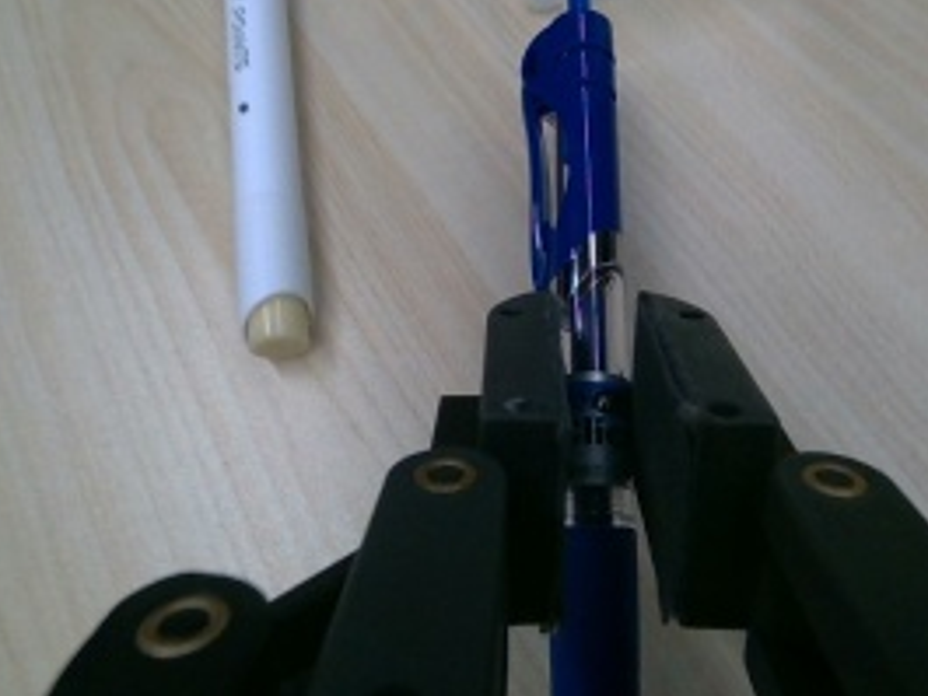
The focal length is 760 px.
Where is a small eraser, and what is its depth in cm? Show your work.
Location: (278, 323)
Edge pixels: (246, 327), (309, 327)
Span in pixels = 309 - 246 = 63 px
Real span ~ 1.1 cm
Distance from the camera = focal length * real span / span in pixels = 760 * 1.1 / 63 = 13.3 cm
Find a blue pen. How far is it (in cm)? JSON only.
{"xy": [565, 61], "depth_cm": 10.6}
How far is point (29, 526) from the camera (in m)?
0.127
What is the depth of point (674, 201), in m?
0.147
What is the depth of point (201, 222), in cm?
15.0
